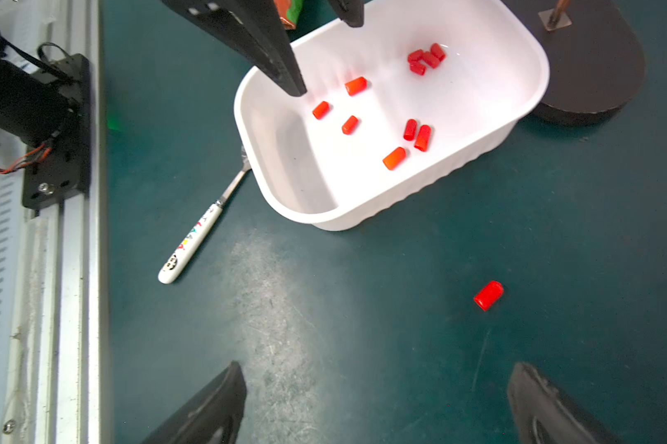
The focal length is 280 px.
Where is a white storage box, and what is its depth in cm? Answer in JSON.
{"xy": [326, 181], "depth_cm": 28.8}
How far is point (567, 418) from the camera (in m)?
0.070
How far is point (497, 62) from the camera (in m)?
0.268
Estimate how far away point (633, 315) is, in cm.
22.3
